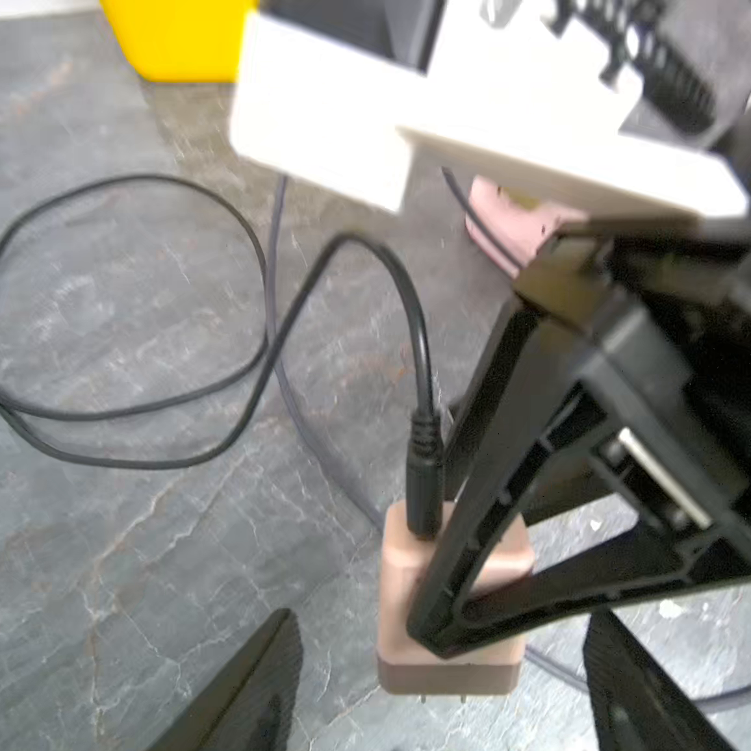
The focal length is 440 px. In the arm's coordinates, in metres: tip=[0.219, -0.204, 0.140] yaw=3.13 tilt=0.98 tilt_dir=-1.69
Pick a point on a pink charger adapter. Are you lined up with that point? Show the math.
Pink charger adapter: pixel (396, 609)
Spot straight below the gripper: (428, 632)
Offset right in the image ≈ -0.008 m
Offset up in the image ≈ 0.005 m
Image right, in the arm's axes = (cos(yaw), sin(yaw)) = (cos(3.13), sin(3.13)) = (-1.000, 0.012)
Image up, in the arm's axes = (-sin(yaw), cos(yaw)) = (-0.012, -1.000)
Move = offset right * image right + offset up * image up = -0.008 * (-1.000, 0.012) + 0.005 * (-0.012, -1.000) = (0.008, -0.005) m
New position = tip + move = (0.219, -0.204) + (0.008, -0.005) = (0.227, -0.209) m
Distance to move = sqrt(0.008^2 + (-0.005)^2) = 0.009 m
Lined up (within 0.02 m)? 0.009 < 0.02, so yes
